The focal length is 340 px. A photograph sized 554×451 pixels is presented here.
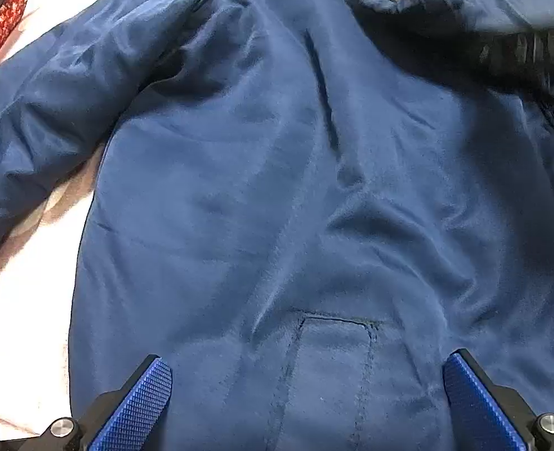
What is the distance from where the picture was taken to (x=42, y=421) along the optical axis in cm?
10.5

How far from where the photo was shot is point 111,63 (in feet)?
0.464

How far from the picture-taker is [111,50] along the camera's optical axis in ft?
0.461

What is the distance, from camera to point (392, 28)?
175mm

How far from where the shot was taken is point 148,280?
0.420 ft

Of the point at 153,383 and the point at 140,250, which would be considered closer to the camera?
the point at 153,383

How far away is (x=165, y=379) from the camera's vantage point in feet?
0.346

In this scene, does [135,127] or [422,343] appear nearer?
[422,343]

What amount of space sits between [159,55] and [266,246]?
109 mm

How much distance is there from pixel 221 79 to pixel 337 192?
0.276 ft

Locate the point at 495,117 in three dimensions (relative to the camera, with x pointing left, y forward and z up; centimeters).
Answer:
(-11.3, 14.9, 6.1)

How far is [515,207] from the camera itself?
12.1 centimetres

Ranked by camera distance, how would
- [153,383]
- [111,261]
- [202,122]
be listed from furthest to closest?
[202,122]
[111,261]
[153,383]

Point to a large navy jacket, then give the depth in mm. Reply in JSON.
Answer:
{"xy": [310, 192], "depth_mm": 136}

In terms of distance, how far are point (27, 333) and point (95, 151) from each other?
0.353ft

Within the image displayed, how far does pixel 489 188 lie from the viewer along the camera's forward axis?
0.423 feet

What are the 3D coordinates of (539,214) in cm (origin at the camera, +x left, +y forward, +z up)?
(-11.4, 11.8, 0.8)

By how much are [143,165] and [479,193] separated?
6.01 inches
